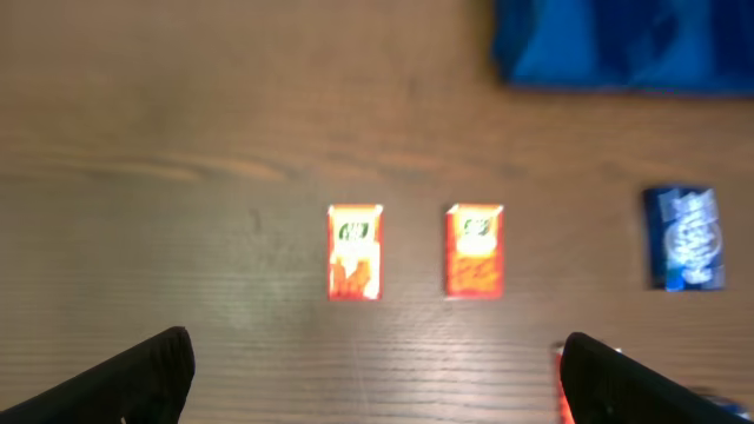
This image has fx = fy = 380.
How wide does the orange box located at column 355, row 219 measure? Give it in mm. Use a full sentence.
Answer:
The orange box located at column 355, row 219 is approximately 36 mm in width.
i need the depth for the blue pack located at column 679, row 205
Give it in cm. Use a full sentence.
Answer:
Along the camera's viewing axis, the blue pack located at column 679, row 205 is 27.3 cm out.
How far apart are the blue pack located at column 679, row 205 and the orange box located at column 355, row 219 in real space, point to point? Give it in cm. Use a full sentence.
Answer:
From the blue pack located at column 679, row 205 to the orange box located at column 355, row 219 it is 23.4 cm.
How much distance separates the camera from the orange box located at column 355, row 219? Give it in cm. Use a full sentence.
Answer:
The orange box located at column 355, row 219 lies at roughly 26.4 cm from the camera.
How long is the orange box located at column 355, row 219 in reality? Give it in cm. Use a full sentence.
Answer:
At full length, the orange box located at column 355, row 219 measures close to 6.5 cm.
